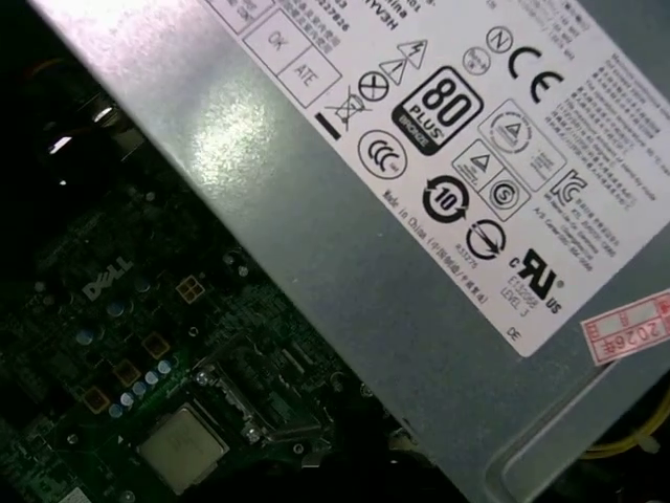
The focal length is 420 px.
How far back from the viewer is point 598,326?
0.197 feet

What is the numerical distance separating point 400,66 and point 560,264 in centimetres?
3.7

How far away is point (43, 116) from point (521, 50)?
160 mm

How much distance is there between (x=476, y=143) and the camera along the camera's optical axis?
0.06 m

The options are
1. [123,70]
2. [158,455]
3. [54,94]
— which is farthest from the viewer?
[158,455]

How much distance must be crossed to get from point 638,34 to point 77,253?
0.712 ft

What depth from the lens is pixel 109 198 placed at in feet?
0.65

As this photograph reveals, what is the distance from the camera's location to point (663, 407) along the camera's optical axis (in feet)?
0.44

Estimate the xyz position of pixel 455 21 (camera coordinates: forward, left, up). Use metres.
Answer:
(0.061, -0.018, 0.035)

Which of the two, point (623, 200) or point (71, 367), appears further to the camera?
point (71, 367)

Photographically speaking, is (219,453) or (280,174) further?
(219,453)

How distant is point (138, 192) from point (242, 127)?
0.16 meters

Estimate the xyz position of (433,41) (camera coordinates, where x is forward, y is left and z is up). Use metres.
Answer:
(0.060, -0.015, 0.032)

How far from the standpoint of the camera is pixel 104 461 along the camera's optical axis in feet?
0.63

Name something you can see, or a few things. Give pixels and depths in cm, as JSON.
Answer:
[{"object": "grey power supply", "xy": [419, 210], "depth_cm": 6.0}, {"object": "cpu", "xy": [183, 445], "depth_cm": 19.0}]

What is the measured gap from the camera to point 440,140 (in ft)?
0.20

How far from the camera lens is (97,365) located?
195 millimetres

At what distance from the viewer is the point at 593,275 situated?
60 mm
